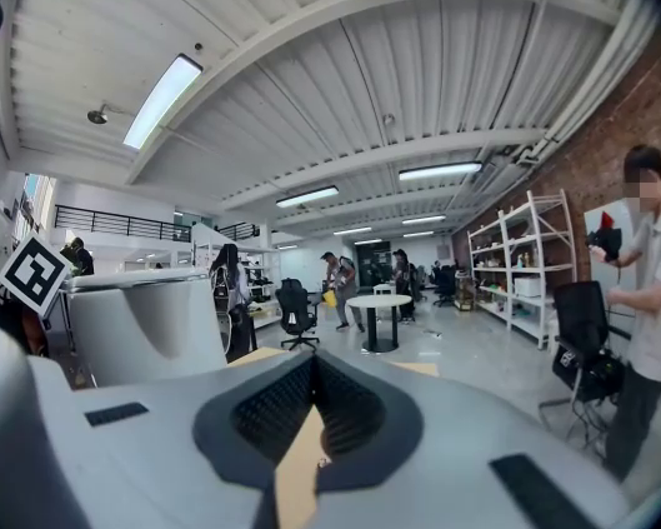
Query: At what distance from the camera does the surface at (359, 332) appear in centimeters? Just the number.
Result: 349
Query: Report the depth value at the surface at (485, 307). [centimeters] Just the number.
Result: 330
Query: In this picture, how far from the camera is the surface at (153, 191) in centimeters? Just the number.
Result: 219
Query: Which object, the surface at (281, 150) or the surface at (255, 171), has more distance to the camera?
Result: surface at (255, 171)
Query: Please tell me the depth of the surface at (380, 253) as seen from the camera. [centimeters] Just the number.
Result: 533
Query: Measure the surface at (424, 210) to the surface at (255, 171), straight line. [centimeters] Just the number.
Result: 431
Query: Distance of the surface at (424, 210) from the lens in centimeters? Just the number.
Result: 477
